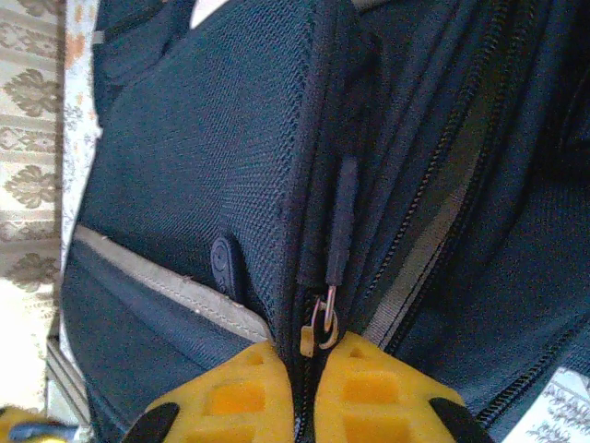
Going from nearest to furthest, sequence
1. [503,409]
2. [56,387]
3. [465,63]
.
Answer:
1. [465,63]
2. [503,409]
3. [56,387]

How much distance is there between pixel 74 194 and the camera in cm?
49.3

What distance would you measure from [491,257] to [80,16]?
54.6cm

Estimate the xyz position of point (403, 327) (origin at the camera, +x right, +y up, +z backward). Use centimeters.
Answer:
(4.1, -4.1, -14.0)

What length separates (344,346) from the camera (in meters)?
0.08

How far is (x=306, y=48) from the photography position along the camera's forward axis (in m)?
0.09

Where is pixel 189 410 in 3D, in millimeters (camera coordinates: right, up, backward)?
(-18, -32, -60)

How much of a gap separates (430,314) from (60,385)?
663mm

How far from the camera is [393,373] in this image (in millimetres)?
71

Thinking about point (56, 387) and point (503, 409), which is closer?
point (503, 409)

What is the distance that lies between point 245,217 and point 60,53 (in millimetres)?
615

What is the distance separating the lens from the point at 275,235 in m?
0.09

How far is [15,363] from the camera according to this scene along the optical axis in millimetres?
593

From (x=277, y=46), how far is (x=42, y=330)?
0.72 meters

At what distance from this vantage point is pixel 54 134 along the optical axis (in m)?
0.56

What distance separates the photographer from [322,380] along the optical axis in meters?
0.07

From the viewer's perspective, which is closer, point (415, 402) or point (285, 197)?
point (415, 402)
